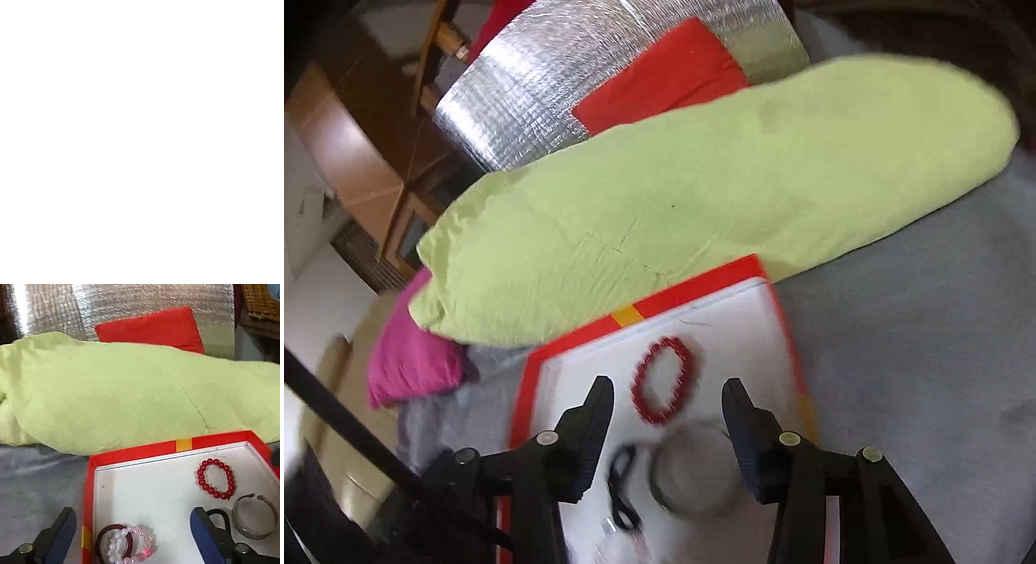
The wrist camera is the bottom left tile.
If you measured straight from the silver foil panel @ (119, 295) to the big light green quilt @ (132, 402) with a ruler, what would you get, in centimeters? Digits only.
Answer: 66.9
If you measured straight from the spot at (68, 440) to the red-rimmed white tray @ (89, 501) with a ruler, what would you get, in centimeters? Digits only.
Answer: 10.0
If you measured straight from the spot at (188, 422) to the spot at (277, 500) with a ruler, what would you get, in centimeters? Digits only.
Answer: 17.0
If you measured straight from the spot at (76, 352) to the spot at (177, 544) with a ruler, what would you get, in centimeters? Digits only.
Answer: 31.0
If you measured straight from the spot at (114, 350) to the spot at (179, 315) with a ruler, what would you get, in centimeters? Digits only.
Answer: 57.8
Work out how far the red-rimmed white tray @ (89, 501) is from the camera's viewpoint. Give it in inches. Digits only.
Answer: 8.3
